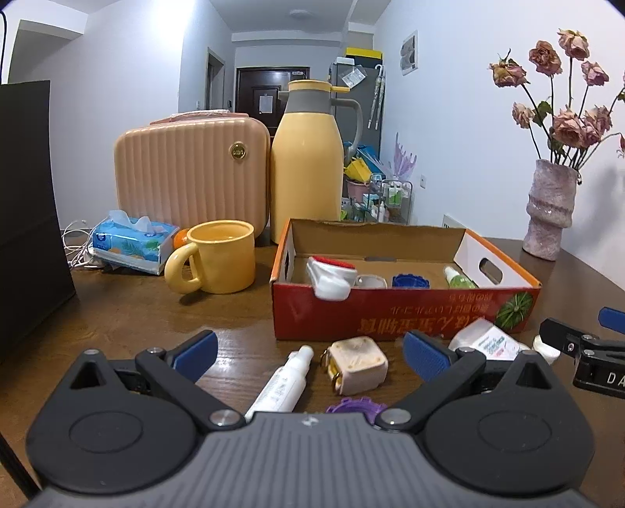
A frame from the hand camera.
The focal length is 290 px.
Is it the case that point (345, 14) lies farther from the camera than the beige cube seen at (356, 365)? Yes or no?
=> Yes.
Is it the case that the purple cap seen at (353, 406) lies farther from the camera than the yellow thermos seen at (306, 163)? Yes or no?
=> No.
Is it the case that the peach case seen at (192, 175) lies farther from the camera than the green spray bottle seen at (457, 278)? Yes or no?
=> Yes.
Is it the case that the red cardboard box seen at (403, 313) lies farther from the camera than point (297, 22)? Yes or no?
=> No.
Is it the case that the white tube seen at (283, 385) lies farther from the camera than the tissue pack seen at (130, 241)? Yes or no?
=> No.
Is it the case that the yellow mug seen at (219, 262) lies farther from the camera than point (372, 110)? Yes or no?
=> No.
